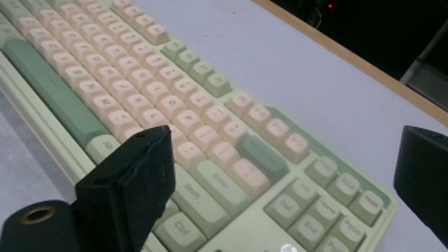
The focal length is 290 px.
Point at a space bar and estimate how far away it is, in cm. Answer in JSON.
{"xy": [81, 124], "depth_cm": 18.3}
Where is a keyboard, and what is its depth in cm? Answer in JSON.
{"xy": [270, 228], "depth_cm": 17.5}
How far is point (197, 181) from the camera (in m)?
0.18
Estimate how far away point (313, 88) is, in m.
0.36
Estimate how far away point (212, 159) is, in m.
0.20
